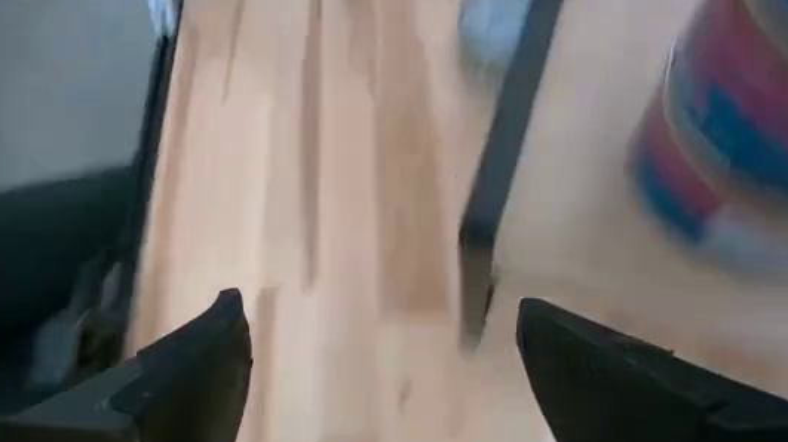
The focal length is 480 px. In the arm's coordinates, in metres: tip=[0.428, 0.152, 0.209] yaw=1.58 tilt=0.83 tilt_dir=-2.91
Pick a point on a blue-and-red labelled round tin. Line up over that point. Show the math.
Blue-and-red labelled round tin: pixel (748, 88)
Spot straight below the gripper: (441, 407)
Error right in the image ≈ 0.087 m
Error up in the image ≈ 0.050 m
Image right, in the arm's axes = (cos(yaw), sin(yaw)) = (cos(1.58), sin(1.58)) = (-0.009, 1.000)
Image up, in the arm's axes = (-sin(yaw), cos(yaw)) = (-1.000, -0.009)
Move = error right · image right + error up · image up = 0.087 · (-0.009, 1.000) + 0.050 · (-1.000, -0.009) = (-0.051, 0.087) m
Target = tip + move = (0.428, 0.152) + (-0.051, 0.087) = (0.377, 0.239) m
Distance to move = √((-0.051)² + 0.087²) = 0.101 m
Lined up to begin with (within 0.02 m)? 0.101 ≥ 0.02, so no
